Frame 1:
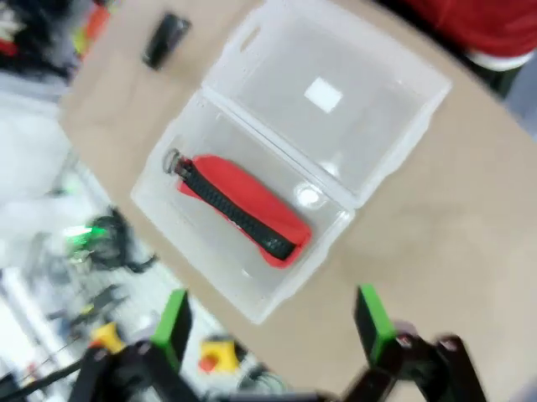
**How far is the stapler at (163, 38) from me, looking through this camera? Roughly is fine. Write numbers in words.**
forty-nine centimetres

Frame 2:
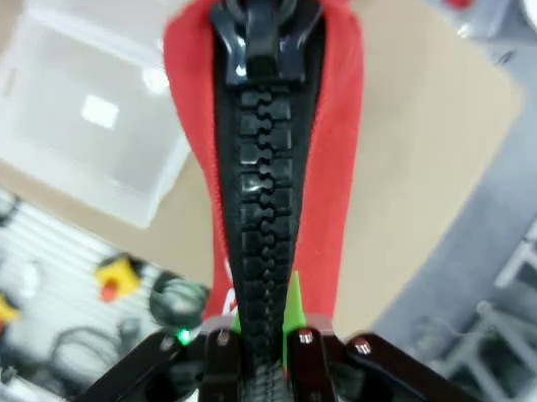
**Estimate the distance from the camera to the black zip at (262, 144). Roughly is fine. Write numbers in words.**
nine centimetres

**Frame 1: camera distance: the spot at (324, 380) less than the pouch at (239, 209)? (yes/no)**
no

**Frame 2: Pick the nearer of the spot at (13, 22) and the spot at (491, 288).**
the spot at (13, 22)

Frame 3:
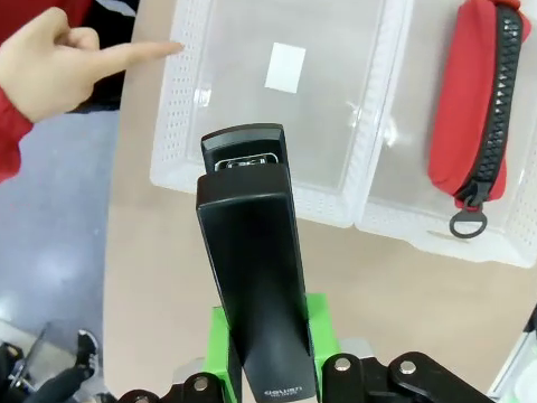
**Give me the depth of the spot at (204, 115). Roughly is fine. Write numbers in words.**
forty-six centimetres

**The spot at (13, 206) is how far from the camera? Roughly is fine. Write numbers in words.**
one hundred fifty-five centimetres

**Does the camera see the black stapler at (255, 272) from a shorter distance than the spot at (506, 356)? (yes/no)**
yes

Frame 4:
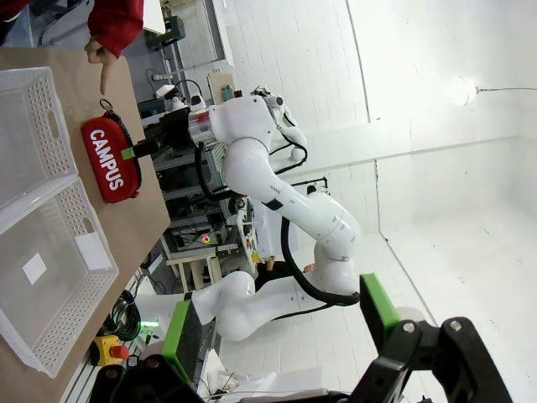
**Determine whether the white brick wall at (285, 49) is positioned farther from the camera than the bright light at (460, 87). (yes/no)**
yes

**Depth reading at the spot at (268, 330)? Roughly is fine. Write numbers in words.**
three hundred twelve centimetres

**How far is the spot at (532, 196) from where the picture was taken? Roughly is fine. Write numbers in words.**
three hundred forty-nine centimetres

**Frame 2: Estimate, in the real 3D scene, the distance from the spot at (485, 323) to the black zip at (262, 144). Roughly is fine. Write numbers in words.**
two hundred thirty-nine centimetres

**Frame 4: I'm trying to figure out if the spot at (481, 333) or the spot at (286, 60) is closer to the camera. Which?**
the spot at (481, 333)

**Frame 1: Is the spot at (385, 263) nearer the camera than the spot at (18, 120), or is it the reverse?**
the spot at (385, 263)

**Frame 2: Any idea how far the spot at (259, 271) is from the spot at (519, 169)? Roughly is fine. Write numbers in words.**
one hundred ninety-seven centimetres

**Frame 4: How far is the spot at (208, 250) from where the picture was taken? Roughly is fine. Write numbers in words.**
two hundred eighty-three centimetres

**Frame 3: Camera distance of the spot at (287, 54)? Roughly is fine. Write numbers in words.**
forty-two centimetres

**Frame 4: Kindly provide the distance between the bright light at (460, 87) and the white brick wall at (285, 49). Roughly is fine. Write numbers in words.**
two hundred twenty-seven centimetres

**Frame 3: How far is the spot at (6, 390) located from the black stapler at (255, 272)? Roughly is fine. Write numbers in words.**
two hundred twenty-eight centimetres

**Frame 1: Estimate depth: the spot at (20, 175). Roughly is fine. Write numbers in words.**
one hundred forty-three centimetres

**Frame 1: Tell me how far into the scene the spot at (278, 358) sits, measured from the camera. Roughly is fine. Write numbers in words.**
forty-eight centimetres

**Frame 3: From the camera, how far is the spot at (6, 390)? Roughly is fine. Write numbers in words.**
one hundred sixty-six centimetres

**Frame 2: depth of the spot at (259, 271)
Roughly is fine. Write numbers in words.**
ten centimetres

